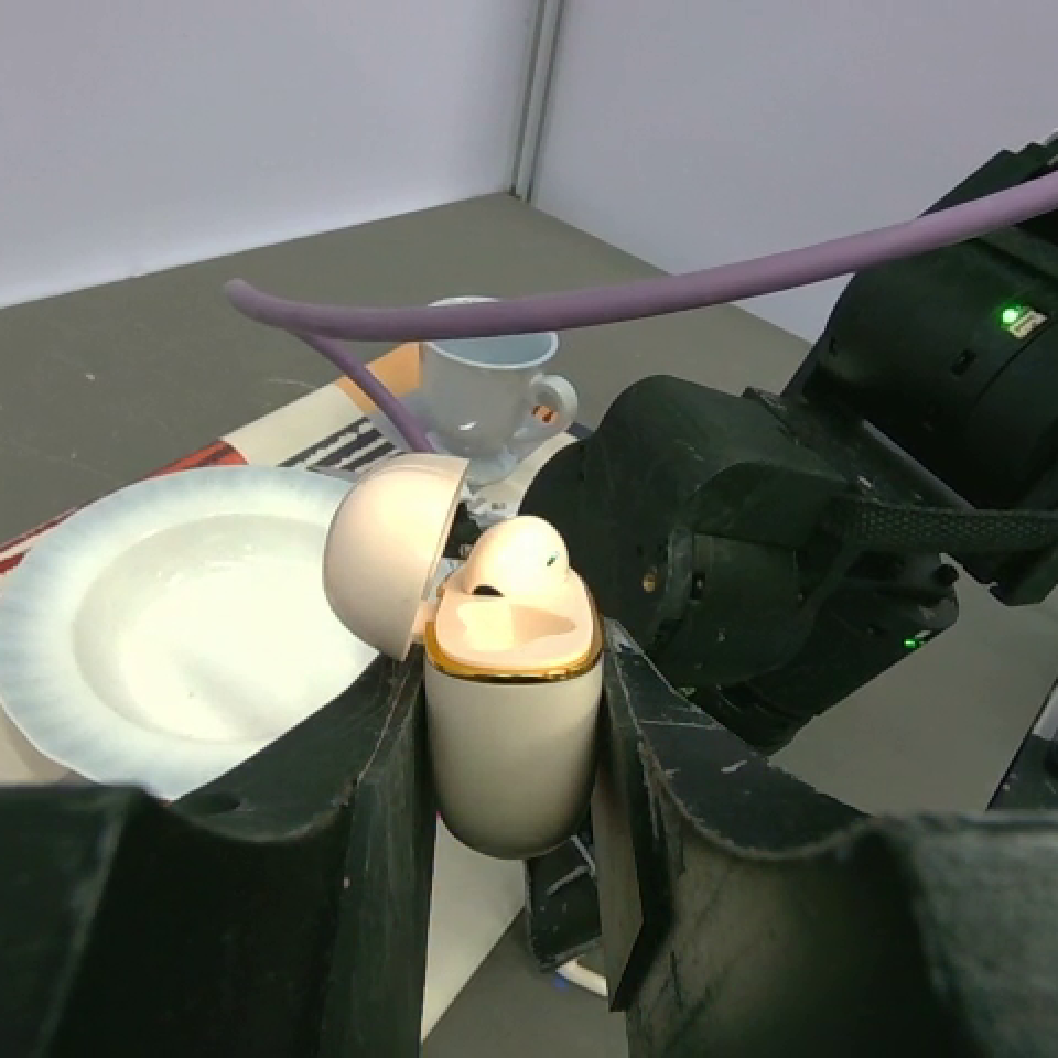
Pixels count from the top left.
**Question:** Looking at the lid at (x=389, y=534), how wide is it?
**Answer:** 0.014 metres

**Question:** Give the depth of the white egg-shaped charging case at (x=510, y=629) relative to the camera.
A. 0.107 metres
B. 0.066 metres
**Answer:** A

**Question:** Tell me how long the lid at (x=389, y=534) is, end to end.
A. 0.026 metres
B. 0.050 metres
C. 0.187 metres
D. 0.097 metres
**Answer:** A

